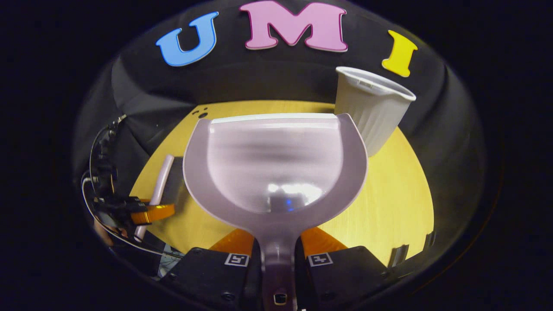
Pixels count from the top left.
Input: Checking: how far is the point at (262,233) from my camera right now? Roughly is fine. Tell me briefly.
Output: It's about 10 centimetres away.
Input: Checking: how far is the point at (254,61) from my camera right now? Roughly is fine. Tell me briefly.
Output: It's about 31 centimetres away.
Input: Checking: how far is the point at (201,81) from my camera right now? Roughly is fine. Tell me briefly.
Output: It's about 38 centimetres away.
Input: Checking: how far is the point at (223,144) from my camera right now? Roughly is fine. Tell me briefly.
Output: It's about 17 centimetres away.
